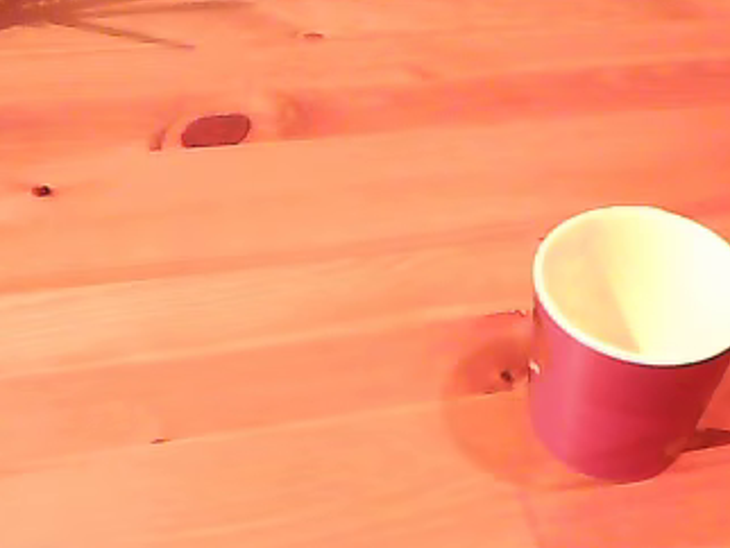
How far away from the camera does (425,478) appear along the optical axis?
404 millimetres

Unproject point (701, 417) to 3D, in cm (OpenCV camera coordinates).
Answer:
(14.5, 6.2, 42.6)

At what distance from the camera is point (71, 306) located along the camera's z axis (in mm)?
473

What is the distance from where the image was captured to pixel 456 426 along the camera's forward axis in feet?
1.388

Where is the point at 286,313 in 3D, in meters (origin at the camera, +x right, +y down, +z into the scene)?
(-0.035, 0.018, 0.471)

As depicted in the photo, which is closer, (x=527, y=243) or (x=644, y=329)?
(x=644, y=329)

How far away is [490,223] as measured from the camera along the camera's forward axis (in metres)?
0.519

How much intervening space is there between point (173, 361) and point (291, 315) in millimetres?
55

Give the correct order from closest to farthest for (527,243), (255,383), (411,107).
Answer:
(255,383)
(527,243)
(411,107)

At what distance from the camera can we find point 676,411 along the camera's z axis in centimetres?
36.6

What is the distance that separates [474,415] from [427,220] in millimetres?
127

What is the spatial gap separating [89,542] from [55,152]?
9.31 inches

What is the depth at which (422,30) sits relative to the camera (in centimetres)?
64.8

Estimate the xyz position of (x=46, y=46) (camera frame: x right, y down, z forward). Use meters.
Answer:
(-0.176, -0.126, 0.623)

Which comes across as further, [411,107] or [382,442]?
[411,107]

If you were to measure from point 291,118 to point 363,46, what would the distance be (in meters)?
0.084

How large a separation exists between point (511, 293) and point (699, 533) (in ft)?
0.489

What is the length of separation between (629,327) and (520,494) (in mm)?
89

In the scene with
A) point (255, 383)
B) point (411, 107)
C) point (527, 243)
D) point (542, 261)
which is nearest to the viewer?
point (542, 261)

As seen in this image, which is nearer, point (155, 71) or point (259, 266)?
point (259, 266)

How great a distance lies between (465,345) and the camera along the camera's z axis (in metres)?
0.457

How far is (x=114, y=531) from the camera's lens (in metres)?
0.388

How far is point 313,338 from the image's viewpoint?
1.508ft
